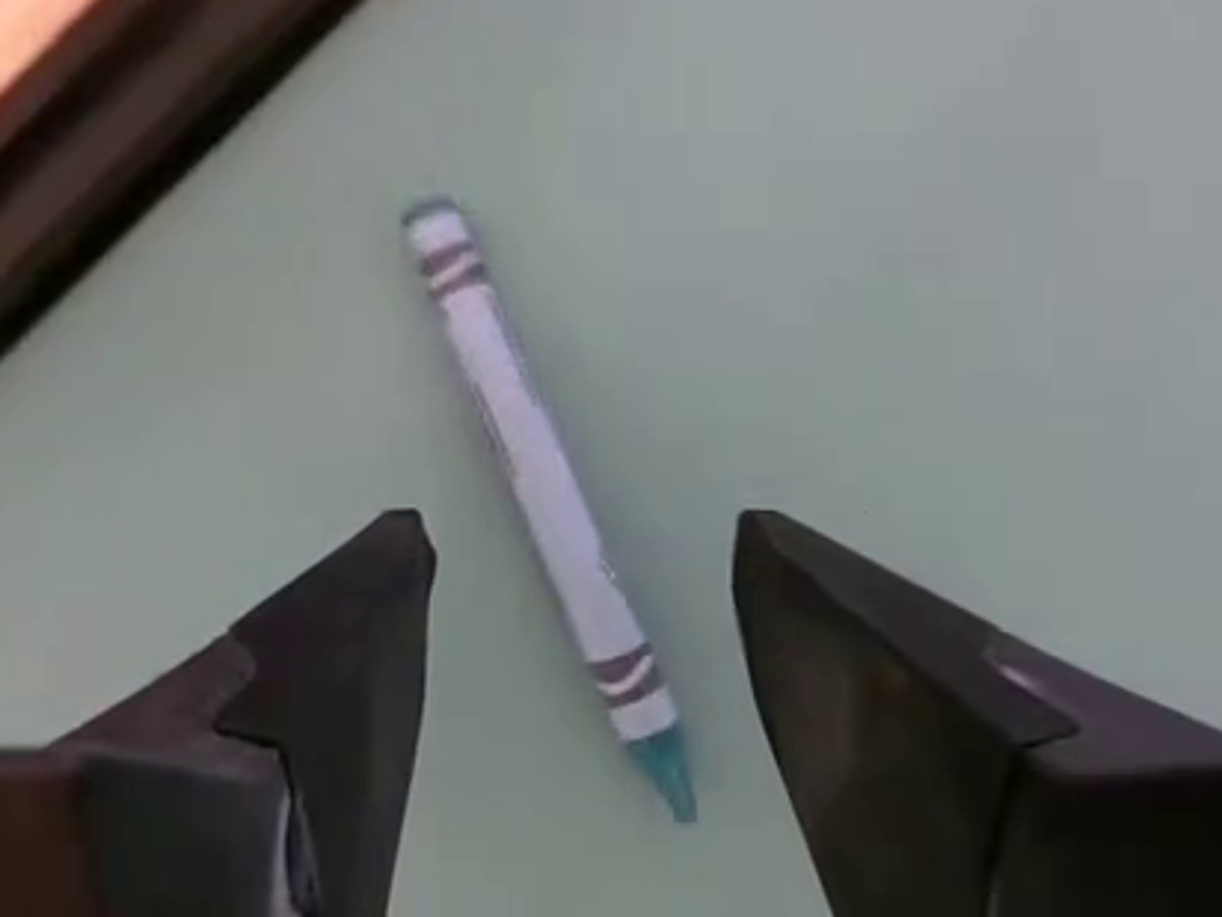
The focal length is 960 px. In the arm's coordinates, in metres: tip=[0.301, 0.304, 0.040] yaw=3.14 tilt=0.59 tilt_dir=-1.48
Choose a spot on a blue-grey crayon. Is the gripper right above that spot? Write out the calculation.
Blue-grey crayon: at (541, 500)
Where the gripper would land: (577, 569)
Error right in the picture ≈ -0.005 m
Error up in the picture ≈ 0.010 m
Picture right, in the arm's axes = (cos(yaw), sin(yaw)) = (cos(3.14), sin(3.14)) = (-1.000, 0.002)
Picture up, in the arm's axes = (-sin(yaw), cos(yaw)) = (-0.002, -1.000)
Move = error right · picture right + error up · picture up = -0.005 · (-1.000, 0.002) + 0.010 · (-0.002, -1.000) = (0.005, -0.010) m
New position = tip + move = (0.301, 0.304) + (0.005, -0.010) = (0.306, 0.294) m
Length of the move = √(0.005² + (-0.010)²) = 0.011 m
Lined up (within 0.02 m)? 0.011 < 0.02, so yes
